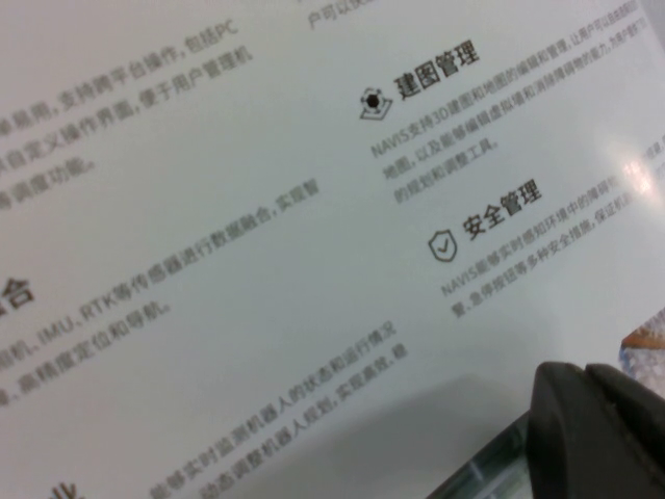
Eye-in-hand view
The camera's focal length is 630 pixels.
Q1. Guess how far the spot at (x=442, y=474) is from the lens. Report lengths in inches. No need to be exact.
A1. About 5 in.

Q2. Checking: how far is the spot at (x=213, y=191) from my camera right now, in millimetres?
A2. I'd say 114 mm.

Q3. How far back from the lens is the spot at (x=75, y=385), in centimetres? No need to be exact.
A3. The depth is 10 cm.

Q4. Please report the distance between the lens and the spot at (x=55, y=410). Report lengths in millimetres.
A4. Depth: 100 mm.

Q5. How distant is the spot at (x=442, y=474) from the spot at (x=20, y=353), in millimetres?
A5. Around 80 mm, point to point.

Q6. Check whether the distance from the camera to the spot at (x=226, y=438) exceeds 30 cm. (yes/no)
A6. no

